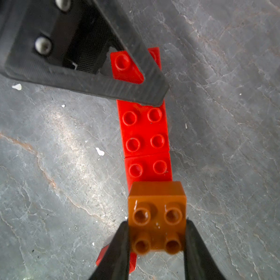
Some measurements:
Grasp planning: width of the orange brick at pixel (156,201) in mm?
Answer: 31
what is distance of the heart at pixel (145,135) to the camera
[mm]
Answer: 103
How far from the orange brick at pixel (156,201) is the heart at pixel (145,135) in mm?
Answer: 39
